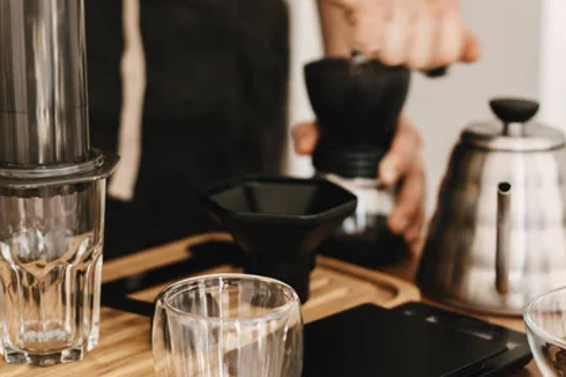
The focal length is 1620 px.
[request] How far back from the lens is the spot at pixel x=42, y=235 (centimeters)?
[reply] I'd estimate 109.1 centimeters.
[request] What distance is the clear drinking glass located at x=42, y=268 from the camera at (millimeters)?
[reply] 1101 millimeters or so.
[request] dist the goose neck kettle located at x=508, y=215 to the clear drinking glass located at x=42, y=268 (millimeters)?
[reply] That's roughly 351 millimeters.
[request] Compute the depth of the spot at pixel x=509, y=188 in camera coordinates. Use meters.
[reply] It's roughly 1.209 meters from the lens.
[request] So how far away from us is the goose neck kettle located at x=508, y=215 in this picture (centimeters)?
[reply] Roughly 120.3 centimeters.
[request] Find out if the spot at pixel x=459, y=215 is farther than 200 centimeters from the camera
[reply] No
